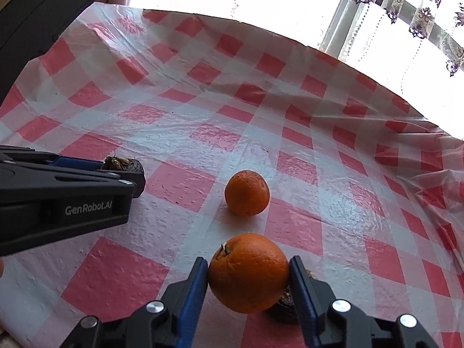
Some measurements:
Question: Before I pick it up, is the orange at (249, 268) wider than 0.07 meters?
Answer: no

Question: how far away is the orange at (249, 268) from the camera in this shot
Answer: 0.106 meters

